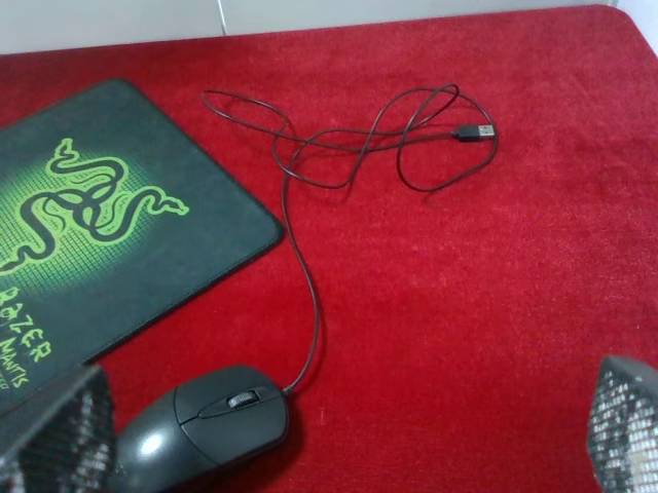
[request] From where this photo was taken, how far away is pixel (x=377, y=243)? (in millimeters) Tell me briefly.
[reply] Somewhere near 459 mm.
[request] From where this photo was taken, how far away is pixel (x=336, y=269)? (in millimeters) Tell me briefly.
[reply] Somewhere near 446 mm.
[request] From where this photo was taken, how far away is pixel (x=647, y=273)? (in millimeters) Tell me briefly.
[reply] Somewhere near 431 mm.
